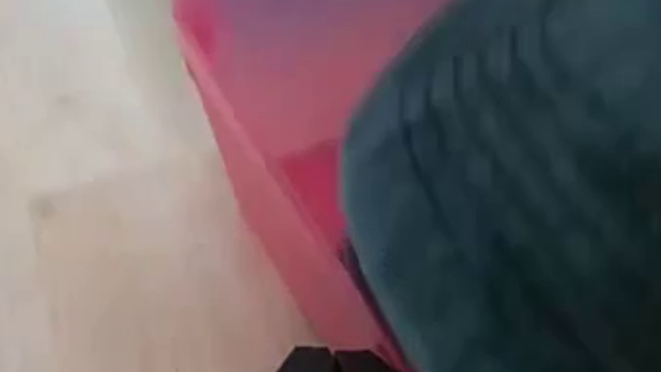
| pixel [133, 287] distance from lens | 17.3 centimeters |
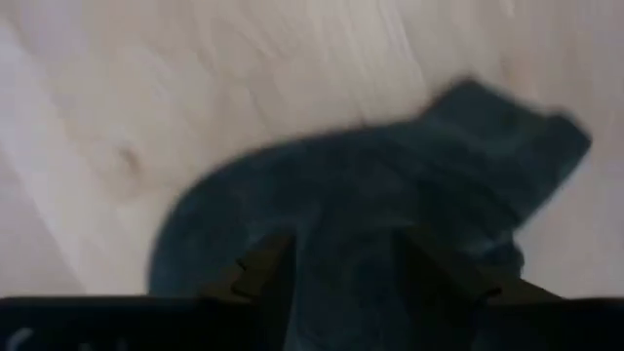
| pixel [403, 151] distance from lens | 13.6 centimeters |
